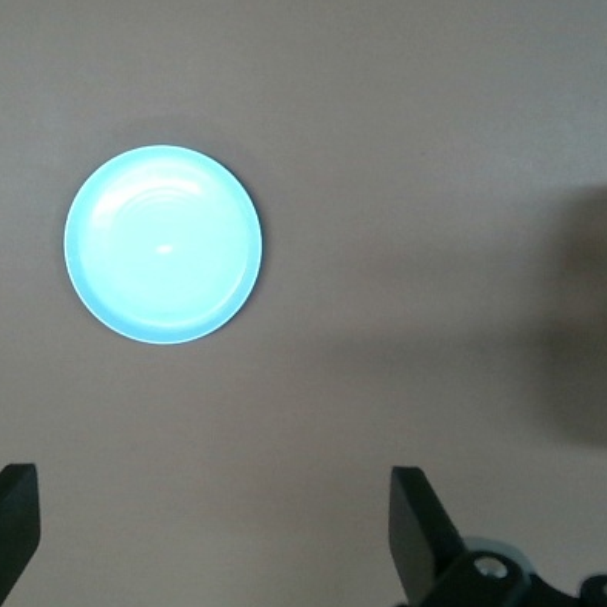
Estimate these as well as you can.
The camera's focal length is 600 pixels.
which way to nudge the arm for the light blue plate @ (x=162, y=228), left or right Left
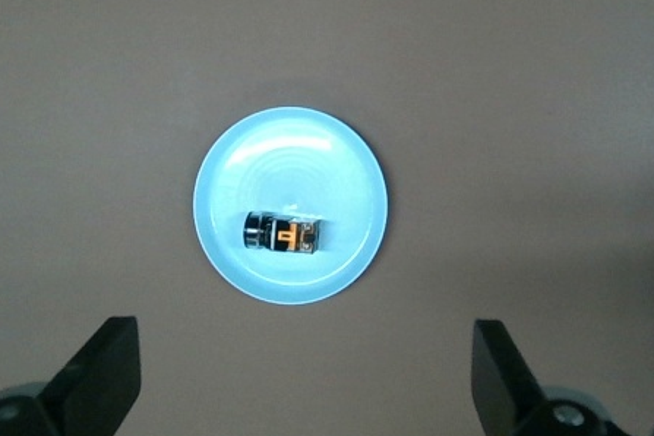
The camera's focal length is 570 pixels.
which way to nudge the arm for the light blue plate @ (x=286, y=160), left or right Left
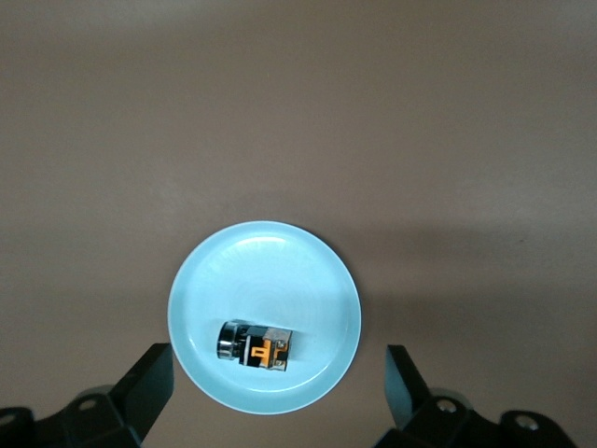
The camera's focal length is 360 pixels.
which way to nudge the arm for the light blue plate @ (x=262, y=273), left or right Left
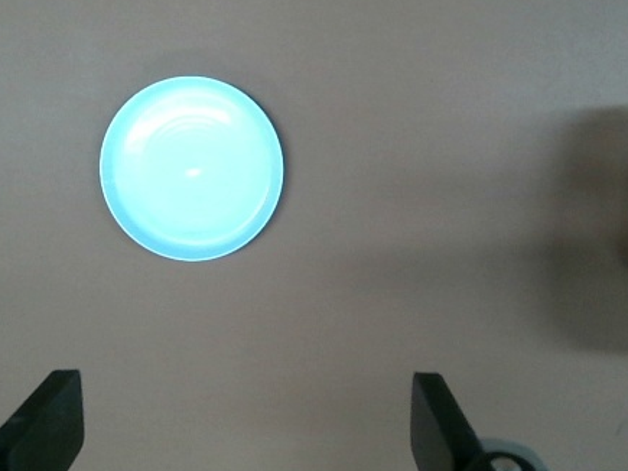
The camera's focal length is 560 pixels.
which way to nudge the arm for the light blue plate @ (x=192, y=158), left or right Left
